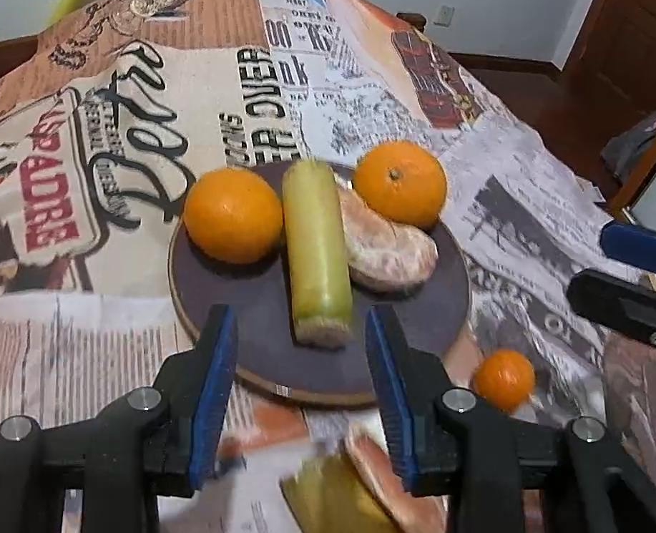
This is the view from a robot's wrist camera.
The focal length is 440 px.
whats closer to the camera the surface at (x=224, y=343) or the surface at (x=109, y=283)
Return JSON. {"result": "surface at (x=224, y=343)"}
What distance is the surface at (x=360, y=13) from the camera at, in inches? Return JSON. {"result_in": 23.2}
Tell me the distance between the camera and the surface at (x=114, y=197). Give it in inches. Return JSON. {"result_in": 11.6}
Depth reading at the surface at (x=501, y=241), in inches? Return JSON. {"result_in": 13.4}
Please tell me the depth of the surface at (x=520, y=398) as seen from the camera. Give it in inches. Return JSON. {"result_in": 9.1}
